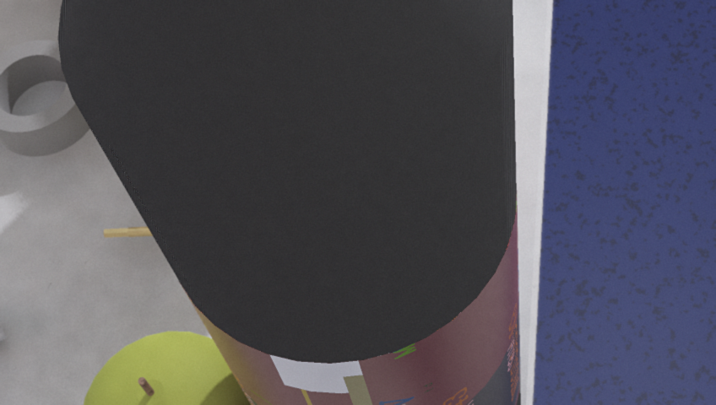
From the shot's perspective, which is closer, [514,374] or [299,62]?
[299,62]

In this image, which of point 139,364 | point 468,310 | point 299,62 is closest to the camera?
point 299,62

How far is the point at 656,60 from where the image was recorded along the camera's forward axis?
4.527 feet

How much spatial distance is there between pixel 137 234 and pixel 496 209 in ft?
0.790

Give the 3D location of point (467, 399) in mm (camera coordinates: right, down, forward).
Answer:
(30, 53, 316)

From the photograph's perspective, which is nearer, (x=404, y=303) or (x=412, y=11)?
(x=412, y=11)

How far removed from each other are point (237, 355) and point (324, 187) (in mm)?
97

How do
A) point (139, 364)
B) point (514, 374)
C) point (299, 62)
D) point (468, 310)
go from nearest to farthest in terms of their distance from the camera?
point (299, 62)
point (468, 310)
point (514, 374)
point (139, 364)

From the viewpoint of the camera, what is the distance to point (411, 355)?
0.273 m

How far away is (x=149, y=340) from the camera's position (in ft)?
1.295

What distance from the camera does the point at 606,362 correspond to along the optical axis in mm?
1200

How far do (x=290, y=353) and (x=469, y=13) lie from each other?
98mm

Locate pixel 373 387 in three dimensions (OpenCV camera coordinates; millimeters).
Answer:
(4, 45, 283)

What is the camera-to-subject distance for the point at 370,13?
190 mm

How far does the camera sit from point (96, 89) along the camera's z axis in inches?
8.19

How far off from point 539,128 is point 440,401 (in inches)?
7.78

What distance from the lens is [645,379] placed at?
3.890ft

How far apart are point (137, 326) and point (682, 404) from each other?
2.747 feet

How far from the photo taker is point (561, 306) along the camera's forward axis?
4.060ft

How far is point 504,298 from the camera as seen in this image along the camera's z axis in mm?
295

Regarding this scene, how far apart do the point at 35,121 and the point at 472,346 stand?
264 millimetres

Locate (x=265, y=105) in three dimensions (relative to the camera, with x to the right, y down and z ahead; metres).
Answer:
(-0.015, -0.016, 0.193)

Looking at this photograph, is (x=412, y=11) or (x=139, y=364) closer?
(x=412, y=11)
